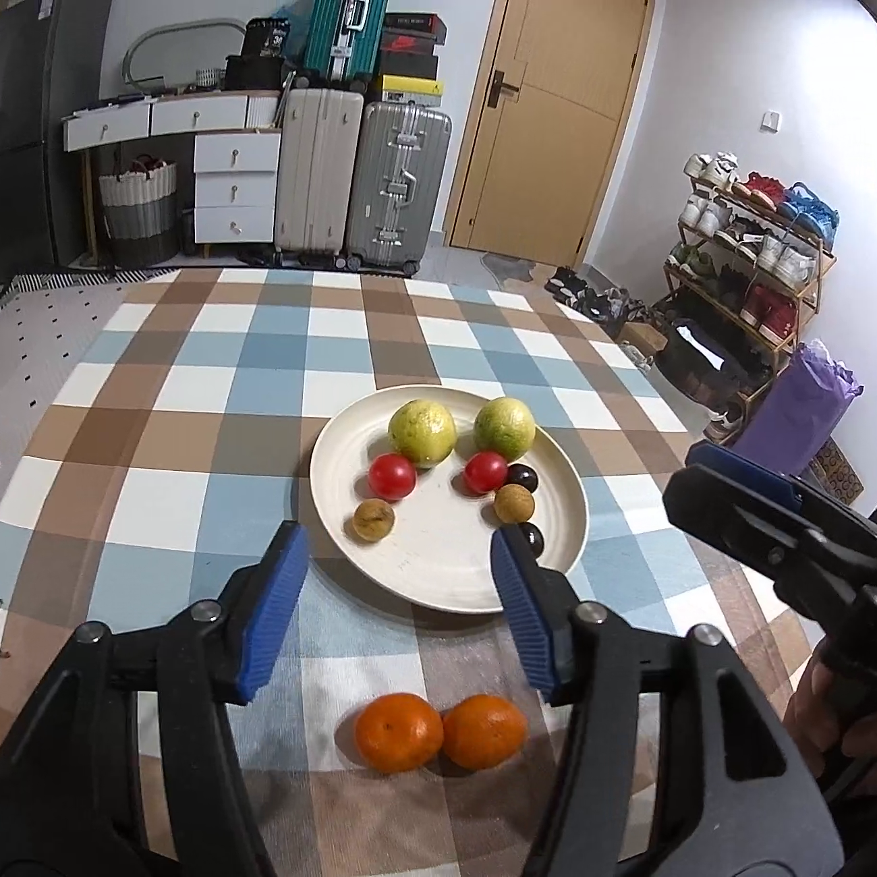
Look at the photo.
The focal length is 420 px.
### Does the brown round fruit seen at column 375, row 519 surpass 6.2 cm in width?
No

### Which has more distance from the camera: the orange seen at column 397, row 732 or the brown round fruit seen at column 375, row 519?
The brown round fruit

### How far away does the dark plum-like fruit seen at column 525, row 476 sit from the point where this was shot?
29.2 cm

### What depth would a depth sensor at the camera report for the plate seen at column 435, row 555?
25.5 cm

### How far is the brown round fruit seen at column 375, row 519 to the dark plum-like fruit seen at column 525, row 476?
11.8 cm

